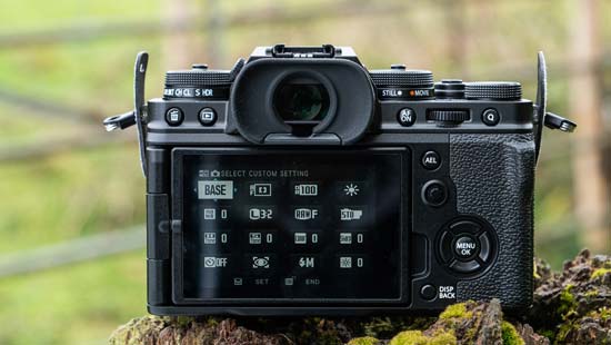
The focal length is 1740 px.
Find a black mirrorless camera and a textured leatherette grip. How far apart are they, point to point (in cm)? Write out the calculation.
Black mirrorless camera: at (334, 185), depth: about 60.5 cm
Textured leatherette grip: at (501, 205), depth: about 61.0 cm
Difference across the image: about 5.9 cm
Depth difference = 61.0 - 60.5 = 0.5 cm
Straight-line distance = sqrt(difference across the image^2 + depth difference^2) = sqrt(5.9^2 + 0.5^2) = 5.9 cm
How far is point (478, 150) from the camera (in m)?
0.61
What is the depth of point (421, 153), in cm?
60.8
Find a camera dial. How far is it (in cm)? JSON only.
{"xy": [200, 82], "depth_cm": 60.2}
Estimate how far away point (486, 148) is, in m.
0.61
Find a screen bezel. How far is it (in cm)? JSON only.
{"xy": [287, 301], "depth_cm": 60.6}
